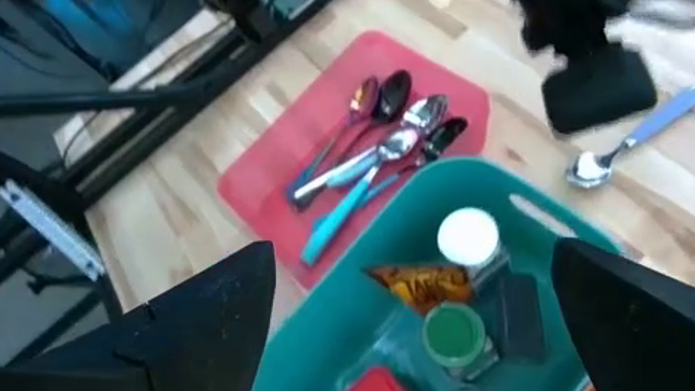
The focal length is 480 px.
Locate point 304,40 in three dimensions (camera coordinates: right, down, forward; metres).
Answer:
(-0.059, -0.218, 0.677)

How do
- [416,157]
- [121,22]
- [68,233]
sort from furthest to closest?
[121,22], [68,233], [416,157]

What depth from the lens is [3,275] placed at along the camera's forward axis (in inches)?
27.68

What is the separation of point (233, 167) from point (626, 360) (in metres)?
0.576

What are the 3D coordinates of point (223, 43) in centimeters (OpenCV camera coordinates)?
(-18.1, -22.4, 71.6)

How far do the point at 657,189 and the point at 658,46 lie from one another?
166 millimetres

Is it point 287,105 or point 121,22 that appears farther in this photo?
point 121,22

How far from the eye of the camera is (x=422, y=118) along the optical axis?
52.8cm

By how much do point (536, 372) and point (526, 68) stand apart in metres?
0.321

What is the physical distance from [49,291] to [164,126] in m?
1.461

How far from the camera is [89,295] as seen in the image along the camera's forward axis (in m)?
1.735

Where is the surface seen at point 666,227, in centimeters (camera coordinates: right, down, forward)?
(28.1, 2.9, 40.4)

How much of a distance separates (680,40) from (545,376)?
1.209 feet

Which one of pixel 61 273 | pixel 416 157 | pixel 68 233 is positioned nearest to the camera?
pixel 416 157

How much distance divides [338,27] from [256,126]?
0.179 m

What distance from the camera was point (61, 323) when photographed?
173.5 cm

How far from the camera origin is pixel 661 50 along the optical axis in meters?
0.472

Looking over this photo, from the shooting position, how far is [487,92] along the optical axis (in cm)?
53.2

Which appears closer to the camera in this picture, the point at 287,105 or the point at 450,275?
the point at 450,275

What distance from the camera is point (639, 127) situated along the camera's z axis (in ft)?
1.458

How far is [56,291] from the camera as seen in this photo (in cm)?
180.1

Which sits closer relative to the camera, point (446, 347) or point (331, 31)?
point (446, 347)

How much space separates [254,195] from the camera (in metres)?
0.590
